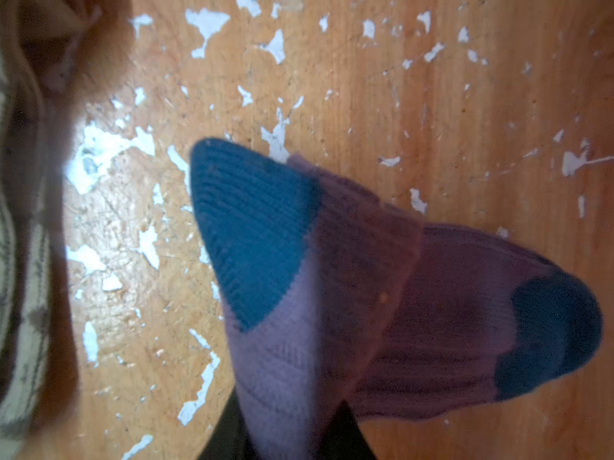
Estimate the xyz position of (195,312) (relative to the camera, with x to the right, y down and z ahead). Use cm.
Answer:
(-4.4, 3.0, 9.8)

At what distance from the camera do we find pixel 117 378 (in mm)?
95

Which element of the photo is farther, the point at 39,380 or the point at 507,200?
the point at 507,200

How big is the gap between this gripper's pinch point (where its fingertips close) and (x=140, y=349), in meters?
0.055

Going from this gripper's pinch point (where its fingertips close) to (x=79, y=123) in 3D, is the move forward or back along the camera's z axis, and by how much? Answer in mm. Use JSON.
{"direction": "back", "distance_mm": 17}

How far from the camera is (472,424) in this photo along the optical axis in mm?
141

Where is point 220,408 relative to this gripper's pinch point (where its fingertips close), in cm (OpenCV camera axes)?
(-2.7, 2.2, 1.2)

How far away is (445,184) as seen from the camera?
11.4 cm

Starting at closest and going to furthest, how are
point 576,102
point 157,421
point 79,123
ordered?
1. point 79,123
2. point 157,421
3. point 576,102

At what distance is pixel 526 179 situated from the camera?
123 mm

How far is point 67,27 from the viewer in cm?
6.7

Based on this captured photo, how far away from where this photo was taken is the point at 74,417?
3.69 inches

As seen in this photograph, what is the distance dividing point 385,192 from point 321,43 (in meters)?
0.057

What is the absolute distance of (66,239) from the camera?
0.083 m

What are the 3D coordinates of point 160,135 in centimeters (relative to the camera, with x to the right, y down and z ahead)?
(-5.1, -3.1, 8.5)

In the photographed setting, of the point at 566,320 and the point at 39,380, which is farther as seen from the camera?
the point at 566,320

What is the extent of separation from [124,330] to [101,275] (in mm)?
21

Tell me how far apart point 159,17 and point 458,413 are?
0.666ft

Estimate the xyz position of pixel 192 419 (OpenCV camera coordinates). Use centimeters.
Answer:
(-4.8, 7.4, 10.5)

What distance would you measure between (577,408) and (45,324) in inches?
9.95

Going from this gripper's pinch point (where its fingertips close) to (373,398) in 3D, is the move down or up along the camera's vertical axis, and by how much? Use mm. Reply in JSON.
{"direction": "down", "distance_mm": 20}

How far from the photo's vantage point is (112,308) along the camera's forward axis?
90 millimetres

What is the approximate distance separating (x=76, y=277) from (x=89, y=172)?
35mm

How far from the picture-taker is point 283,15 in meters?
0.088

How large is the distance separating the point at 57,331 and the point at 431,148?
157 millimetres

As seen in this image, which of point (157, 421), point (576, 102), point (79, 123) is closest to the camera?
point (79, 123)
